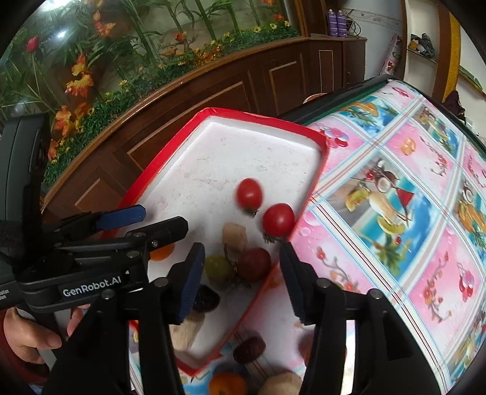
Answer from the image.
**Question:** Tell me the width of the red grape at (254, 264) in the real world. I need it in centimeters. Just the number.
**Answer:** 3.2

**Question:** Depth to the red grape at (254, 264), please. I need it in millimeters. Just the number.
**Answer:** 146

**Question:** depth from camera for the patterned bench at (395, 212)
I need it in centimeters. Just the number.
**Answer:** 15.7

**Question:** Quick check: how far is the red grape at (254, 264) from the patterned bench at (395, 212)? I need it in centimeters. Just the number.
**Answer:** 16.7

